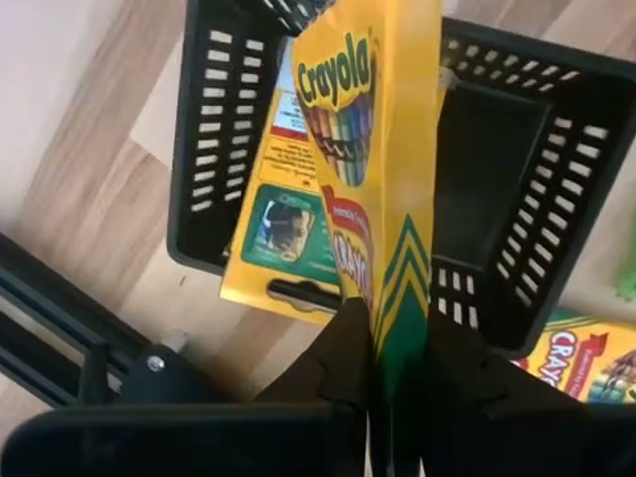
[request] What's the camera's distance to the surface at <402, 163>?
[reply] Roughly 63 millimetres from the viewpoint.
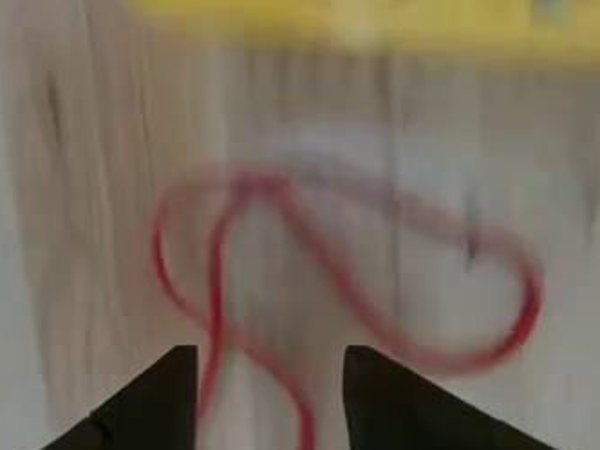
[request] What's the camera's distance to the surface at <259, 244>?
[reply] Roughly 124 millimetres from the viewpoint.
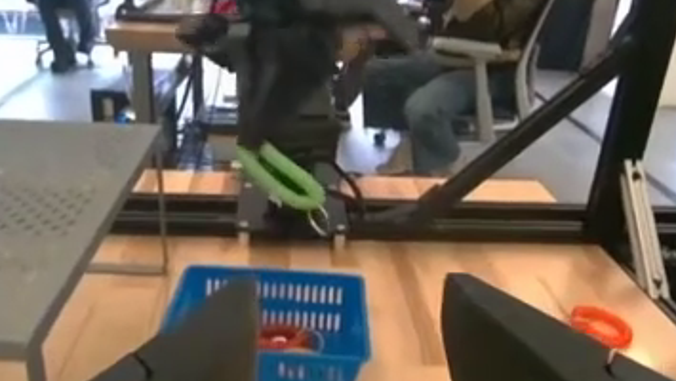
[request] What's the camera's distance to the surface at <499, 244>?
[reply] Roughly 726 millimetres from the viewpoint.
